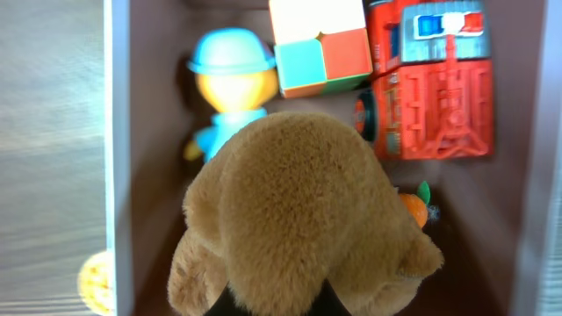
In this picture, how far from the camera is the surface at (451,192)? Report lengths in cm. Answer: ~18.5 cm.
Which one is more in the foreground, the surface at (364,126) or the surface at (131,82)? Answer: The surface at (131,82).
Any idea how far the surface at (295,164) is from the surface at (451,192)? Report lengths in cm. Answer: ~15.1 cm.
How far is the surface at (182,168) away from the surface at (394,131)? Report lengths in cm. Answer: ~13.5 cm.
